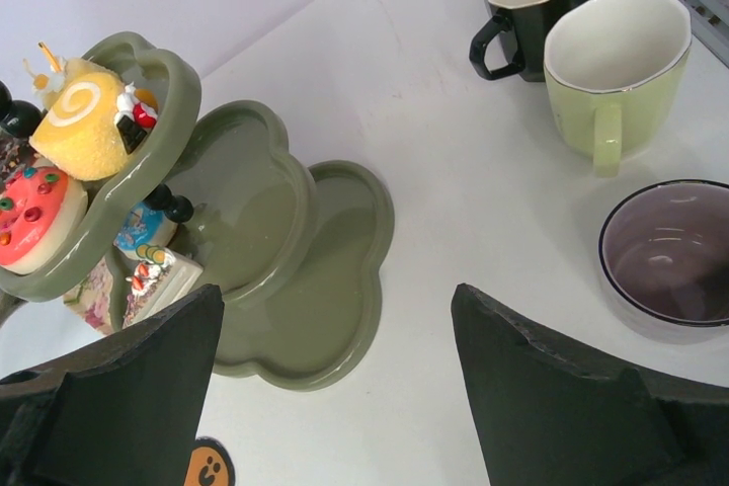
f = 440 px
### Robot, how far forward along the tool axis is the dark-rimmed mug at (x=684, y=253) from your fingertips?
10.3 centimeters

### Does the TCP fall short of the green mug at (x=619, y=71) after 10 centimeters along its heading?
yep

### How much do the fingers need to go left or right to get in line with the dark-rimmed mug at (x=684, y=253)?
right: 24.2 centimeters

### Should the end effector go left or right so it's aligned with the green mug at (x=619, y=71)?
right

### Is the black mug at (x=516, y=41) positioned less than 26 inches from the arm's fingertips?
yep

